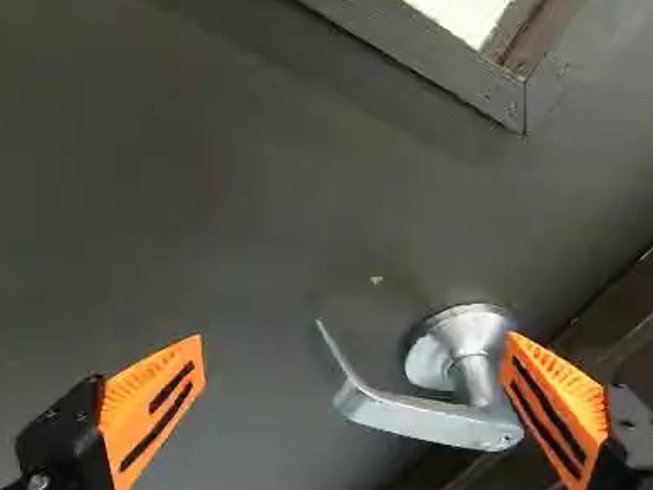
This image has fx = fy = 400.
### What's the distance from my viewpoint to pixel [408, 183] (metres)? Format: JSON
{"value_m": 0.215}

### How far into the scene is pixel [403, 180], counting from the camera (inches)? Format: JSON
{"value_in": 8.4}

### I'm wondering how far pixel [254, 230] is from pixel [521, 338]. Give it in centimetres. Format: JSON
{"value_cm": 14.2}

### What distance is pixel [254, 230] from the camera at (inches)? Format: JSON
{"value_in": 8.7}

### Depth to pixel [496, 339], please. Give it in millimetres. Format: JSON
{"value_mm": 270}

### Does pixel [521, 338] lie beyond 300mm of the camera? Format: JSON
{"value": false}

